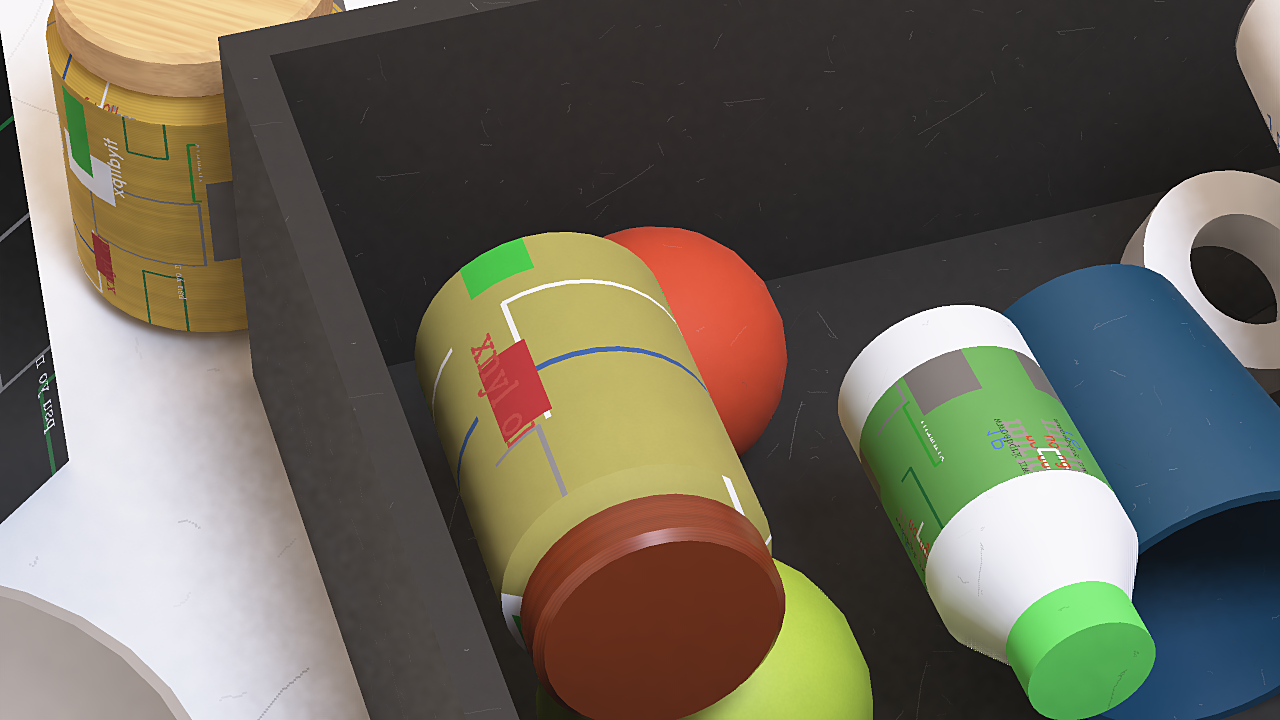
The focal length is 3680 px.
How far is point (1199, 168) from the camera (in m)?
1.028
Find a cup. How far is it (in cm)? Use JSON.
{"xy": [1171, 475], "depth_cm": 84.8}
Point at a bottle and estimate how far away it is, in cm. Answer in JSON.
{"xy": [1000, 506], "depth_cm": 81.0}
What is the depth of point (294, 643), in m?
0.920
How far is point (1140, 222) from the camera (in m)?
1.021
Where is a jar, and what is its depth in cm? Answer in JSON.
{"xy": [599, 479], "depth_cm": 77.2}
